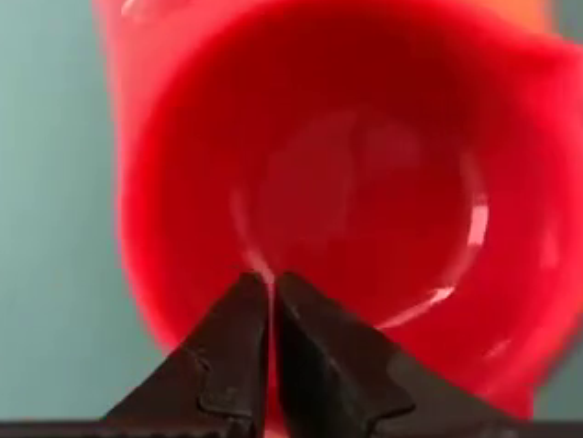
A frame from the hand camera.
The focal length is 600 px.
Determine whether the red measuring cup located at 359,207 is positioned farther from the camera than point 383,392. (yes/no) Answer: Yes
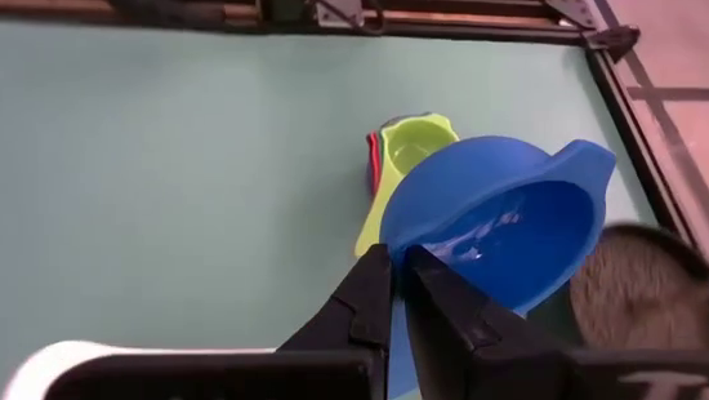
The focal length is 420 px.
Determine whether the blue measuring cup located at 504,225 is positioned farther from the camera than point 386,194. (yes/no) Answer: No
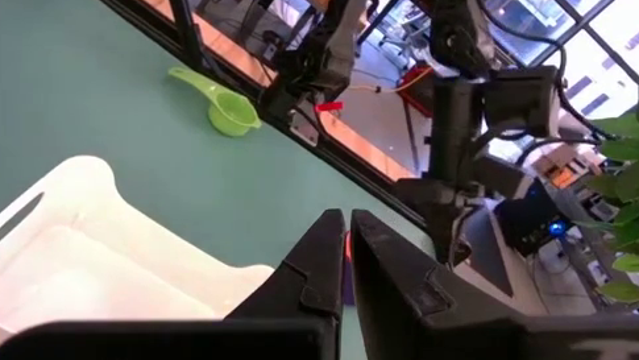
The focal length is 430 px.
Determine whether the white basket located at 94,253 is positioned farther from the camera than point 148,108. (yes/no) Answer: No
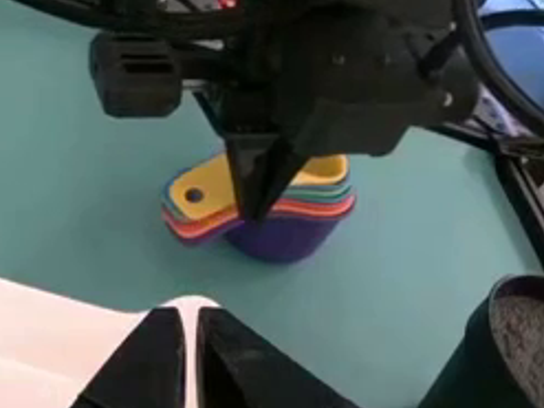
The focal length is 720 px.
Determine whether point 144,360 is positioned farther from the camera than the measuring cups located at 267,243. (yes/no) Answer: No
